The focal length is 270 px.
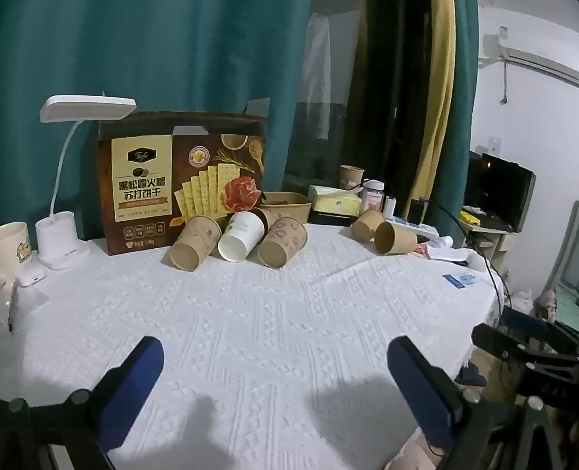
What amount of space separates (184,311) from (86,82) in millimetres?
483

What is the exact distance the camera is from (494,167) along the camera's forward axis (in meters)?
1.467

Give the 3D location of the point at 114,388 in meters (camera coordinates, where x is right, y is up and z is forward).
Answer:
(-0.053, -0.046, 0.058)

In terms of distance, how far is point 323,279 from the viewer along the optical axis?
44.7 cm

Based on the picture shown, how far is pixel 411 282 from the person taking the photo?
1.544 feet

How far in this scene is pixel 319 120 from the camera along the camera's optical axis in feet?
4.878

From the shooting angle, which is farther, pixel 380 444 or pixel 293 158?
pixel 293 158

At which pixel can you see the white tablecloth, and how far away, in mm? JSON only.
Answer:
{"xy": [277, 334], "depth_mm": 309}

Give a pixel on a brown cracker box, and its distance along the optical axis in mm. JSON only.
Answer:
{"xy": [182, 177], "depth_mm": 455}

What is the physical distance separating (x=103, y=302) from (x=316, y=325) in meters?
0.298

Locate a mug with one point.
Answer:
(7,251)

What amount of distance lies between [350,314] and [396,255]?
27.9 centimetres

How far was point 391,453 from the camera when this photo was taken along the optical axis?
0.552ft

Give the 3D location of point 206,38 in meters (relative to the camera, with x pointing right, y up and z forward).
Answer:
(-0.179, 0.463, 0.474)

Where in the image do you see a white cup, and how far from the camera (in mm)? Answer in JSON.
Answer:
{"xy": [240, 236], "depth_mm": 448}

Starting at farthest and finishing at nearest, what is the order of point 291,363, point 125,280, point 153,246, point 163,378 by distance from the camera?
point 153,246
point 125,280
point 291,363
point 163,378

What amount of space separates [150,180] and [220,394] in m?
0.372

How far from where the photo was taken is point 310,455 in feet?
0.544

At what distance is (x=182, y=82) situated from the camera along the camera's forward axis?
48.8 cm

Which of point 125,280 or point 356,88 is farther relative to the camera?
point 356,88

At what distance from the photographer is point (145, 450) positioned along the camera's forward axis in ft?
0.457

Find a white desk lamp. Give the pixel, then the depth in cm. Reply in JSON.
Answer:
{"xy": [59, 234], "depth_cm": 35.7}
